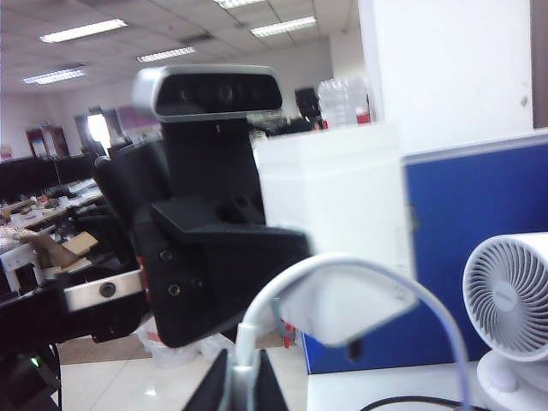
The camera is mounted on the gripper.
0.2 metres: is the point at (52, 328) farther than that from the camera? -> Yes
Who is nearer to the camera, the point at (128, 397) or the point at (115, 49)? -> The point at (128, 397)
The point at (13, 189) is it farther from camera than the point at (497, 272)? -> Yes
